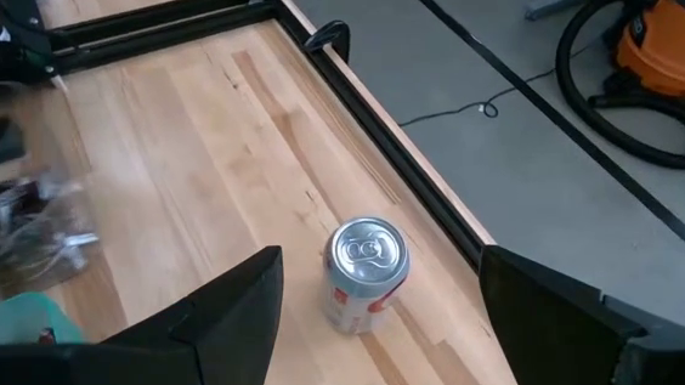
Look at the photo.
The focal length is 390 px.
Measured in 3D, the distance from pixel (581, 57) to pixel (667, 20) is 0.4 m.
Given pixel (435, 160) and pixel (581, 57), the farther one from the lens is pixel (581, 57).
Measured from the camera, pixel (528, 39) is 2.0 m away.
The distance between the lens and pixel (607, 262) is 1.4 m.
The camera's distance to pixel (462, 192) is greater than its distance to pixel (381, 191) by 1.0 m.
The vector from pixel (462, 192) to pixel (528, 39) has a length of 1.1 m.
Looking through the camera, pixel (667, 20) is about 1.6 m away.
